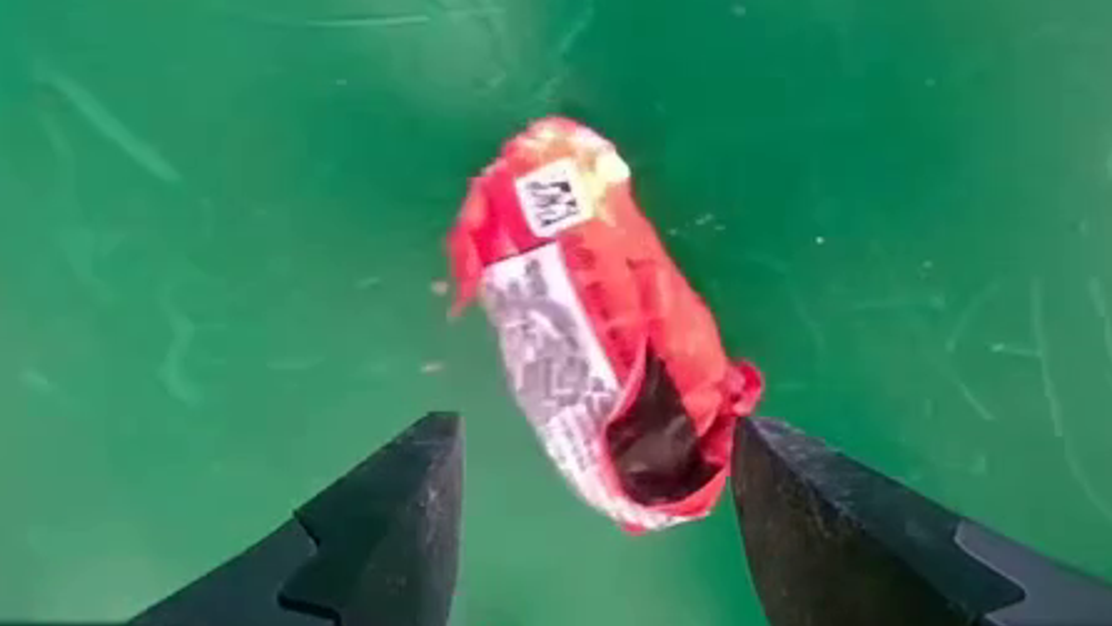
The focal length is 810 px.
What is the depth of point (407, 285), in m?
0.134
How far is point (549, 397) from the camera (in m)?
0.119
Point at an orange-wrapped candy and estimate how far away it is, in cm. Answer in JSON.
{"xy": [632, 390], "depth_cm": 11.7}
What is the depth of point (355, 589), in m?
0.063
